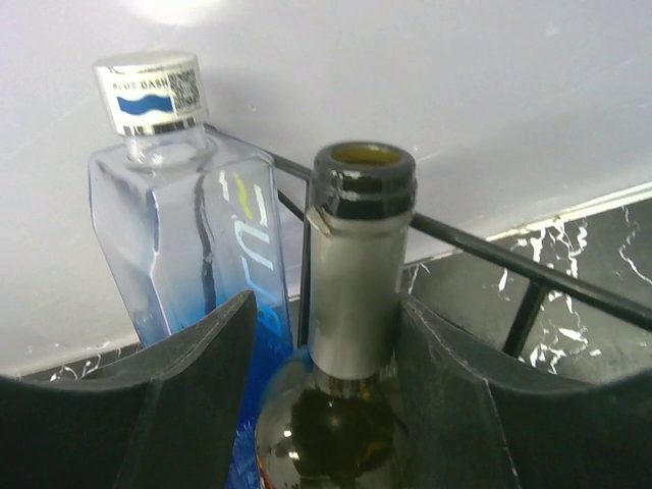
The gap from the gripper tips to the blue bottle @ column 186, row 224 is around 56 millimetres.
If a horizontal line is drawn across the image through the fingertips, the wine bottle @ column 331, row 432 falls below it.
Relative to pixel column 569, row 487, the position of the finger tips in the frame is higher.
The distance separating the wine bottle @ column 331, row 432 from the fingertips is 45 millimetres.
